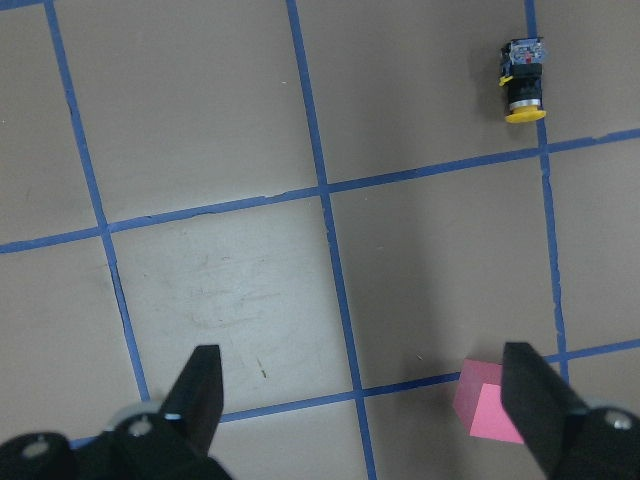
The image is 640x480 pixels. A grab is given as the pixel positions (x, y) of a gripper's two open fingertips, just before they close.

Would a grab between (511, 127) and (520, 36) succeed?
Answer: Yes

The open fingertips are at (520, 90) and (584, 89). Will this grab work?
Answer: No

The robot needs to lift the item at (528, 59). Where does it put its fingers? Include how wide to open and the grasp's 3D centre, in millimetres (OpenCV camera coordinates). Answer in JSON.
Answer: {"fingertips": [[485, 85], [545, 81]], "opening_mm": 63, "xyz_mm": [192, -160, 480]}

